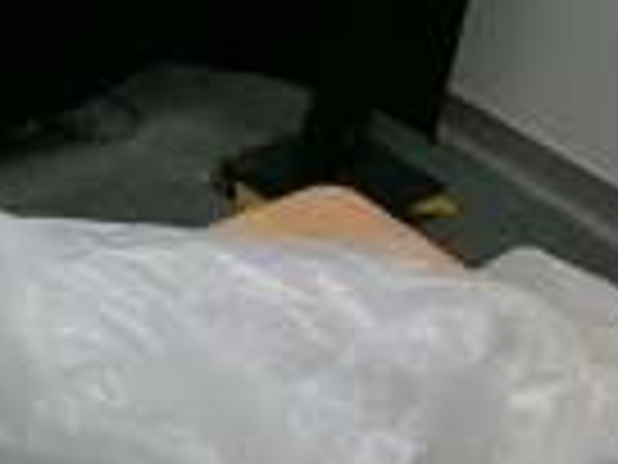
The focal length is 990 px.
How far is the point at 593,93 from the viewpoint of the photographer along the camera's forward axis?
1.735m

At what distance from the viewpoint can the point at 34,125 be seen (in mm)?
1871

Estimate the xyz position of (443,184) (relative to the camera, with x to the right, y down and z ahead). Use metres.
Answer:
(0.240, -0.082, 1.800)

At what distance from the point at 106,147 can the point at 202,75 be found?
1.119 feet

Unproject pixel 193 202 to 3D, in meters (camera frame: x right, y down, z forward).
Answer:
(-0.201, -0.048, 1.724)

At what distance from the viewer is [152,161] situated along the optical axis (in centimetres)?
182.0

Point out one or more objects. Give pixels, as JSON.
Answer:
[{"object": "bag", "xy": [247, 443]}]

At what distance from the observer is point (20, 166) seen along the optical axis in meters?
1.775

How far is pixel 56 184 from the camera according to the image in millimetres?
1741

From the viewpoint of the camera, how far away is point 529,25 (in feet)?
5.882

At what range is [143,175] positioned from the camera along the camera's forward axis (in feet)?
5.844

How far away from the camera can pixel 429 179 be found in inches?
71.23
